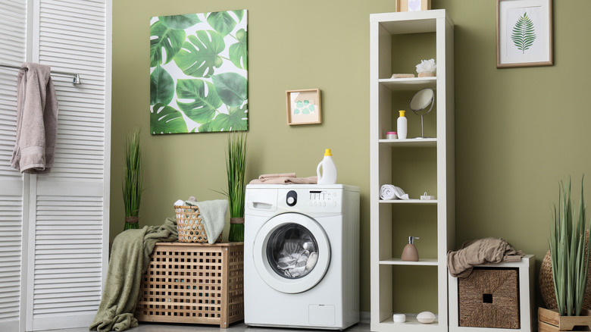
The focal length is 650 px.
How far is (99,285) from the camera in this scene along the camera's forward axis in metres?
4.04

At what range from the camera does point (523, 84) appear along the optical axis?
402 cm

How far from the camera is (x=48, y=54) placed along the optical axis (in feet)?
12.9

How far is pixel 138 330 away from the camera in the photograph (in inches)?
151

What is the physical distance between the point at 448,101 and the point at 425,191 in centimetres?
60

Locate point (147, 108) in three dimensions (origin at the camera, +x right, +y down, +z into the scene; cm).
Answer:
(-109, -42, 477)

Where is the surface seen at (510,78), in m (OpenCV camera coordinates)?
(1.34, -0.54, 4.04)

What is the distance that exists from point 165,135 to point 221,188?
584 mm

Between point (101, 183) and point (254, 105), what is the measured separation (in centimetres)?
116

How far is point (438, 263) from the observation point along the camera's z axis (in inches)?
146

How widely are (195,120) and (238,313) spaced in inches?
55.2

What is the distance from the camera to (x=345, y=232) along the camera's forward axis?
381cm

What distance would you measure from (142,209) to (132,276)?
2.70ft

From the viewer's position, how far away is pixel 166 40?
4742 mm

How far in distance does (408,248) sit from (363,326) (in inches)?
23.6

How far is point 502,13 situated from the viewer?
4066mm

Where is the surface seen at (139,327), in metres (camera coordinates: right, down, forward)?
(-0.95, 0.99, 3.99)

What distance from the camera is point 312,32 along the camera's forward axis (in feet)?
14.6
